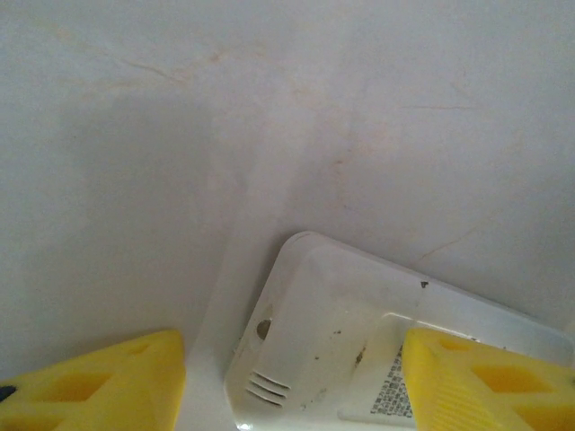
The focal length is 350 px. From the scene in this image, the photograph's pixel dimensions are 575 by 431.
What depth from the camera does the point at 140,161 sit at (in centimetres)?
8.0

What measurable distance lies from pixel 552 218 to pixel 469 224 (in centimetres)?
4.4

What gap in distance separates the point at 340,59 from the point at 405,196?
0.147 ft

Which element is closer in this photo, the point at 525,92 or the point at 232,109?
the point at 232,109

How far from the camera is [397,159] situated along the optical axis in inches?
4.13

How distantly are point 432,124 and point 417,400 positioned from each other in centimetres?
7.7

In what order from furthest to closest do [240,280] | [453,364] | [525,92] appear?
[525,92], [240,280], [453,364]

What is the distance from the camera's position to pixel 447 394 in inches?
2.73

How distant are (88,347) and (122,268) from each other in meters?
0.02

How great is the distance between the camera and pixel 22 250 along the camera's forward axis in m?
0.07

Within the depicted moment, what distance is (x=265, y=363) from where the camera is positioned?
87 mm

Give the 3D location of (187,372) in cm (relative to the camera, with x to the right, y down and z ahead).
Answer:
(-2.7, 4.2, 9.3)

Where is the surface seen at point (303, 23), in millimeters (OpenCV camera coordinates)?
(4, -47, 87)

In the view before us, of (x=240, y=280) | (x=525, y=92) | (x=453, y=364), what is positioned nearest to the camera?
(x=453, y=364)

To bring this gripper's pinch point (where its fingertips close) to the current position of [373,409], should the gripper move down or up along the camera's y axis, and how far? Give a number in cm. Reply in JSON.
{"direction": "down", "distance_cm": 1.8}

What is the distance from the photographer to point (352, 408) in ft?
0.31

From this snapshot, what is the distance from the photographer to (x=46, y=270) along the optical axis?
0.253 feet

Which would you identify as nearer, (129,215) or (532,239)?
(129,215)

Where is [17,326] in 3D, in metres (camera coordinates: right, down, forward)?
(-0.060, 0.025, 0.077)

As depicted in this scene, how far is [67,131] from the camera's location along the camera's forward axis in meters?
0.07

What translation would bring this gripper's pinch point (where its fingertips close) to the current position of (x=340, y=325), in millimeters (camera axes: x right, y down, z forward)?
(11, -7, -5)

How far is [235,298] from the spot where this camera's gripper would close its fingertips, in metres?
0.02

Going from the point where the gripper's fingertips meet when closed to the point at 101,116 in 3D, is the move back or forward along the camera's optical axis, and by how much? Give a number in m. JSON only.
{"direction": "back", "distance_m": 0.018}

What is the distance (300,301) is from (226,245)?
0.02 meters

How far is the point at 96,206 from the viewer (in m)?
0.08

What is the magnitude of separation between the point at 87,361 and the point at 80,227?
0.03 m

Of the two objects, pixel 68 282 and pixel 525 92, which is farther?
pixel 525 92
